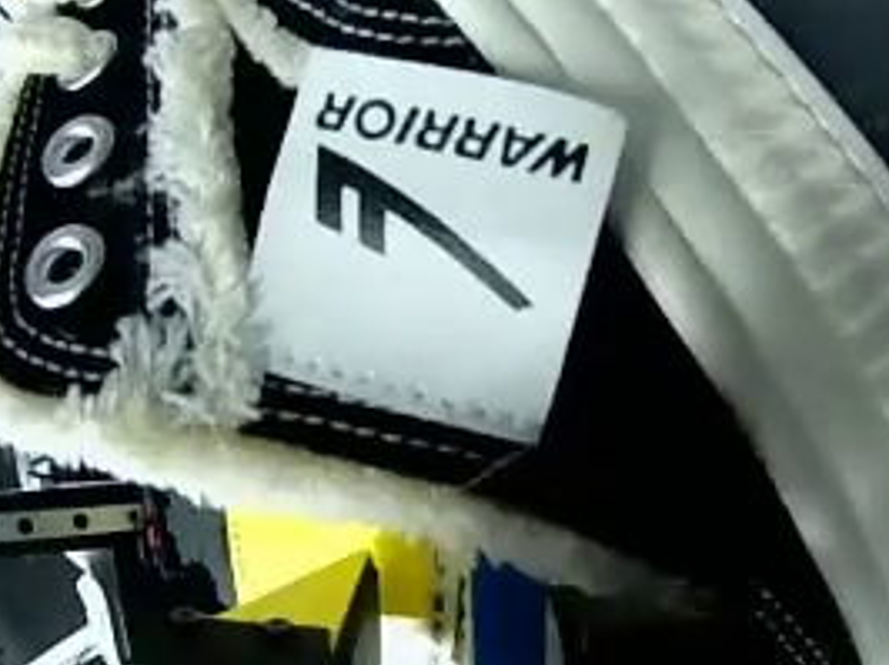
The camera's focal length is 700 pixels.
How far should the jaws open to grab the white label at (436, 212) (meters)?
Maybe 0.034m.
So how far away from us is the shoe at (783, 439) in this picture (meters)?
0.069m.
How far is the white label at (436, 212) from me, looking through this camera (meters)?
I'd say 0.069m.
